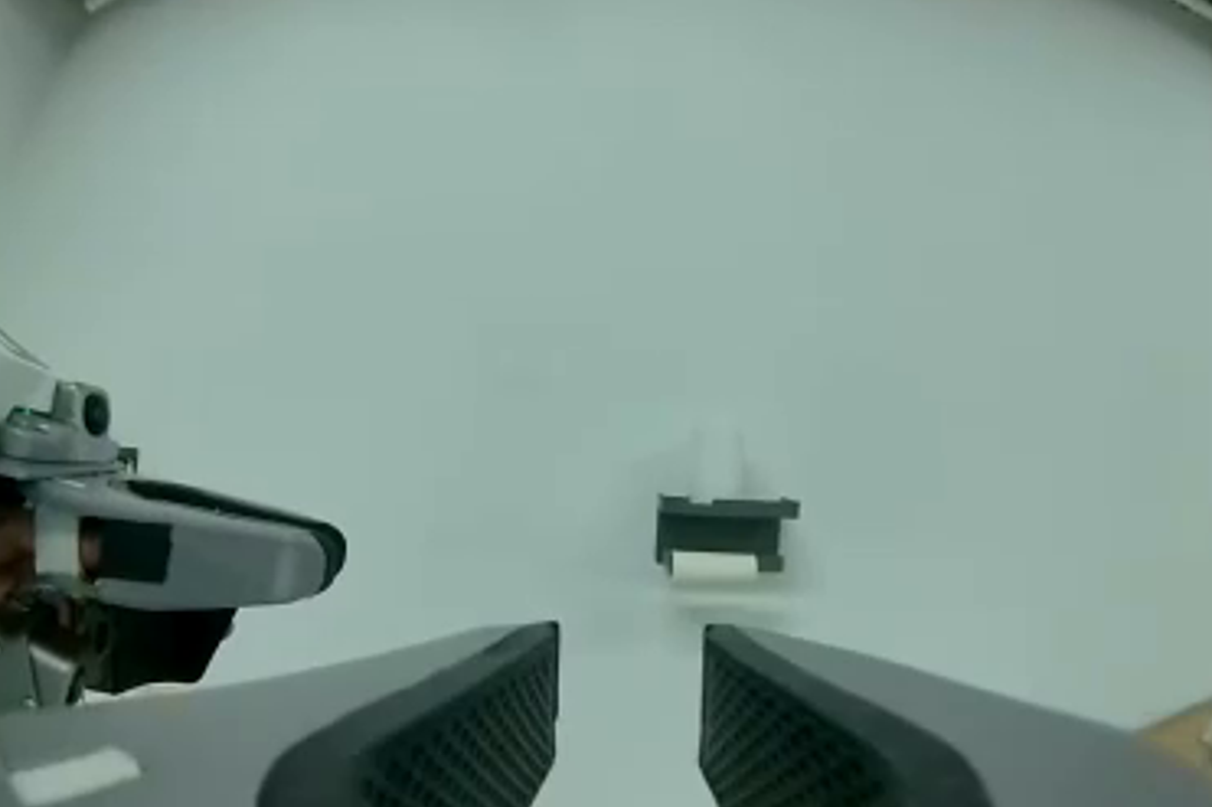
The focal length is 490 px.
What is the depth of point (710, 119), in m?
0.77
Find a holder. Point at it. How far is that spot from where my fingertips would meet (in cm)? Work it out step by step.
Where the fingertips would meet: pixel (599, 620), depth ~ 10.7 cm
Holder: pixel (726, 534), depth ~ 63.9 cm
Ahead = object depth - fingertip depth = 63.9 - 10.7 = 53.2 cm
Right of the fingertips ~ 13.6 cm
Down from the fingertips ~ 14.3 cm
Distance = sqrt(ahead**2 + right**2 + down**2) = sqrt(53.2**2 + 13.6**2 + 14.3**2) = 56.7 cm
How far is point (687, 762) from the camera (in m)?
0.58
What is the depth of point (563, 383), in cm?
68.8
